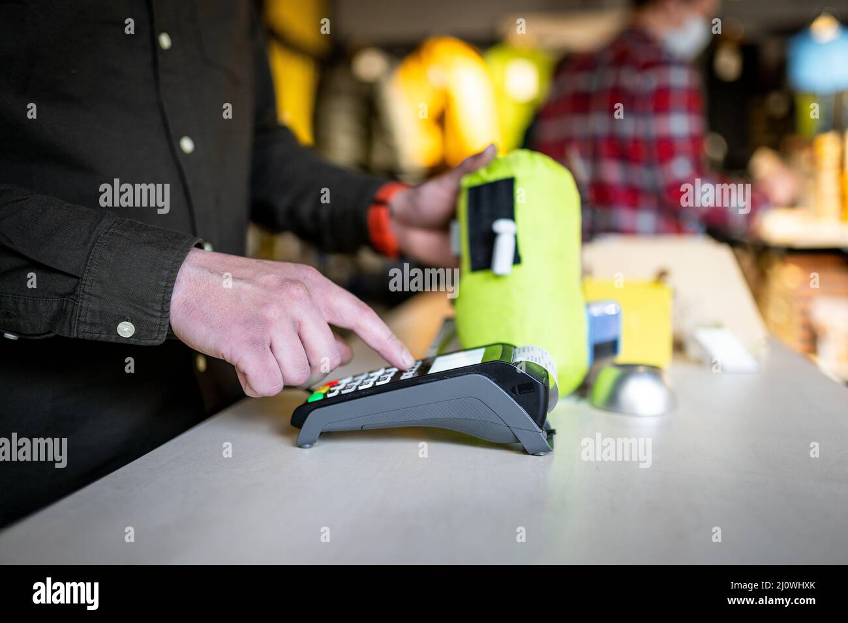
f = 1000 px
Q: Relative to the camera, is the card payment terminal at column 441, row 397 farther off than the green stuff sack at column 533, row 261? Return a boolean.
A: False
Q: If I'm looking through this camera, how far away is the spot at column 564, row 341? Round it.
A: About 0.76 metres
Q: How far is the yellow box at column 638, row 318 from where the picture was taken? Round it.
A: About 0.91 metres
